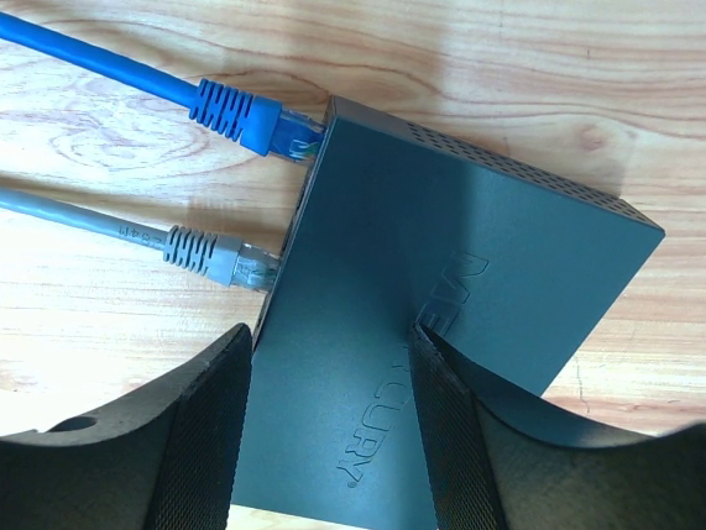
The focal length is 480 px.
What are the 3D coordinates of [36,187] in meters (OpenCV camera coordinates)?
(-0.098, -0.024, 0.143)

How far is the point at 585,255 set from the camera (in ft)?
0.455

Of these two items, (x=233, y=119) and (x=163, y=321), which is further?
(x=163, y=321)

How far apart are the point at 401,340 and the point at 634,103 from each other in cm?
9.8

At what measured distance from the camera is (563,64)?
13.6cm

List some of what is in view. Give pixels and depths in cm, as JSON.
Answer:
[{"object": "blue plug", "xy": [246, 115], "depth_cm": 12.3}, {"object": "switch", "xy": [487, 236], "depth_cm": 13.4}, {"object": "grey plug", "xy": [210, 255], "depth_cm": 14.4}]

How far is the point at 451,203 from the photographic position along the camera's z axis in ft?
0.419

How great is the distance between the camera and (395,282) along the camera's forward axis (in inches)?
5.47

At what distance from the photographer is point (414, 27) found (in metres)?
0.128

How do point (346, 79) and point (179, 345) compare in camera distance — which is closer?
point (346, 79)

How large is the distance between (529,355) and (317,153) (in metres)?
0.094

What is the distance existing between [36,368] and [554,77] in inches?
8.17

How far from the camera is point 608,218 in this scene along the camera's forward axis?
0.133 m

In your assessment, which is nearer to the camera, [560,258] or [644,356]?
[560,258]

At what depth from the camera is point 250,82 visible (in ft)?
0.434

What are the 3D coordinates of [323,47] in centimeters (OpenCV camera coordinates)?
(-0.8, -5.9, 12.9)

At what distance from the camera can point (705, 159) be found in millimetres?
153

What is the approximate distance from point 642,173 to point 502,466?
4.90 inches
